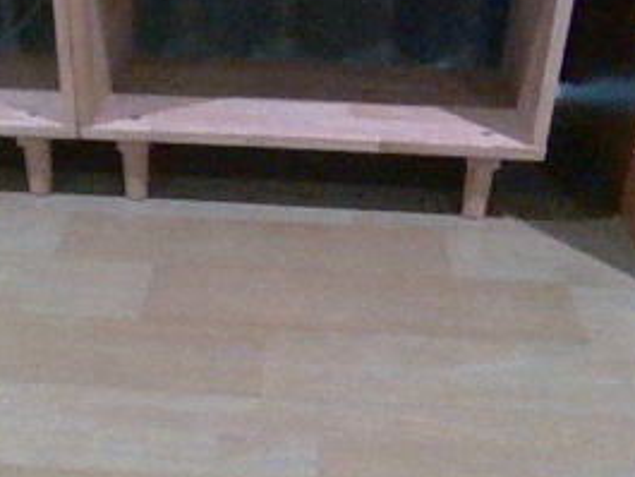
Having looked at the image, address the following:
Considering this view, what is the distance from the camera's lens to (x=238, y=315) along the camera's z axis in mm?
1022

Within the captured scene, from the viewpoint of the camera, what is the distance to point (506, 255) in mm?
1154

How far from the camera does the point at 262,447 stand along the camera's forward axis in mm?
860

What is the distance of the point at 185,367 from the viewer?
0.94 meters

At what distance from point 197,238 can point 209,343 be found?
7.96 inches

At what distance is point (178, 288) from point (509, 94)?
1.887 feet

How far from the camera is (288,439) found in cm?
86.9

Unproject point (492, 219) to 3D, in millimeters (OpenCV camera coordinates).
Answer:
(214, -23, 1221)

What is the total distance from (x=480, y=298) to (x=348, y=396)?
0.742 feet

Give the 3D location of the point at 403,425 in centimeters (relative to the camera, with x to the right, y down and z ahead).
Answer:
(7.9, 17.5, 90.0)

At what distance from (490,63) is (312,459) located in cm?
84.2

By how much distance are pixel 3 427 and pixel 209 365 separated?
0.21 m

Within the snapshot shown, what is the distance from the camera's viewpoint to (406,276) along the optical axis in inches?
43.42

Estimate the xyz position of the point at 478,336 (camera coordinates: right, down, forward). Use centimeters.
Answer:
(16.5, 10.4, 102.0)

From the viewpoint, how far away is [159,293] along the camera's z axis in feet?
3.43

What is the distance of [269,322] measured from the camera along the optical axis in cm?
101.8

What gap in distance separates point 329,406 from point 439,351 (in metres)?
0.14

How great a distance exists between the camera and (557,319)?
105.2 centimetres
